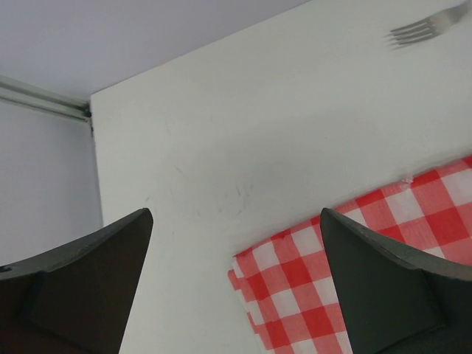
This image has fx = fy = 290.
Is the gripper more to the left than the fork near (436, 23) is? Yes.
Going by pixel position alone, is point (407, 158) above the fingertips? Yes.
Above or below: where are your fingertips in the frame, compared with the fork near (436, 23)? Below.
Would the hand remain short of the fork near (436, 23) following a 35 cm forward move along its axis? No.
